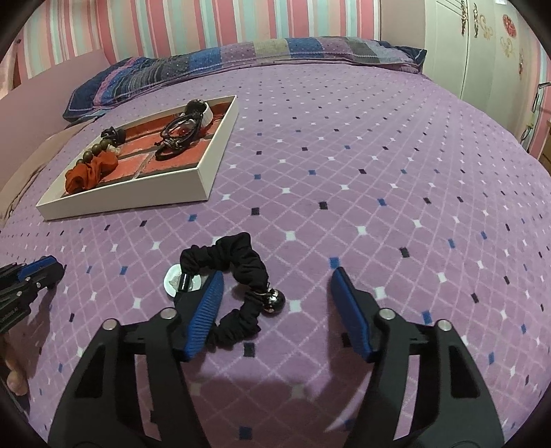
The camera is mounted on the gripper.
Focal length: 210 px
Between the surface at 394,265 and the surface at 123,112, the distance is 93.7cm.
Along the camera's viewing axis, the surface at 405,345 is 5.3cm out.
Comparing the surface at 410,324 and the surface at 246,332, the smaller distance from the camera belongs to the surface at 410,324.
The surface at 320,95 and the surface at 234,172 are 31.3cm apart.
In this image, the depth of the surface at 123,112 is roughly 59.7cm.
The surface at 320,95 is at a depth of 39.2cm.
